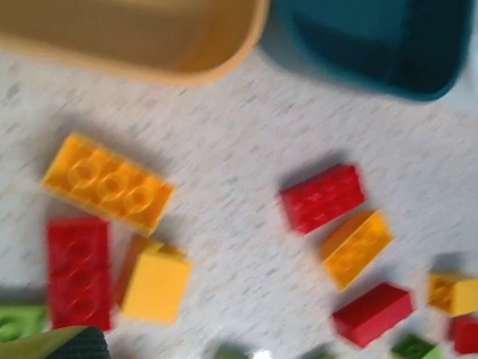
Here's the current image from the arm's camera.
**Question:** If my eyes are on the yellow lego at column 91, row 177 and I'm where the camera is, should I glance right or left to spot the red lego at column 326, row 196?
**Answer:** Right

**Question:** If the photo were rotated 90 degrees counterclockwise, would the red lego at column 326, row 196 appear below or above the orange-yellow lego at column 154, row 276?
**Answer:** Above

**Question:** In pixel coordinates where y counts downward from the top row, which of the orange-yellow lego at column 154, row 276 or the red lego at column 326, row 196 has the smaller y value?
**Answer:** The red lego

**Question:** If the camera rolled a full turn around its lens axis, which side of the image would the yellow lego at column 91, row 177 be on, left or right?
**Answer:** Left

